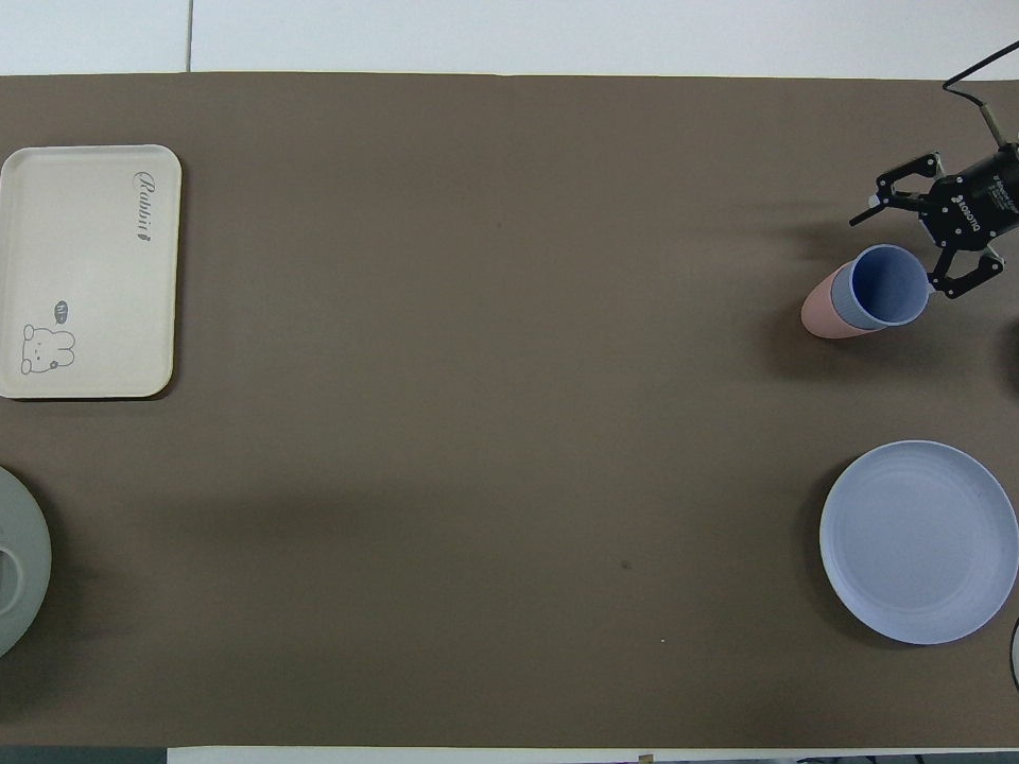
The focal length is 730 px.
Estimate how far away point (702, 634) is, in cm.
82.5
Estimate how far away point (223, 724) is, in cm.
81.3
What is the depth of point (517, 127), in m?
0.894
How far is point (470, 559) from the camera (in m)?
0.837
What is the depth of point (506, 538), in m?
0.840
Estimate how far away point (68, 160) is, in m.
0.886
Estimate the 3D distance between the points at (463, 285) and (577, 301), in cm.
13.9
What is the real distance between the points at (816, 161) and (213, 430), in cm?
79.2
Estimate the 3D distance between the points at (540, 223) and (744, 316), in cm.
26.9
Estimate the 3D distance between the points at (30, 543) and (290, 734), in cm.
34.9
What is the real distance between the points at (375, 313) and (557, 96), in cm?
35.0
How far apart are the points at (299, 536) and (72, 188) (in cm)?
50.4
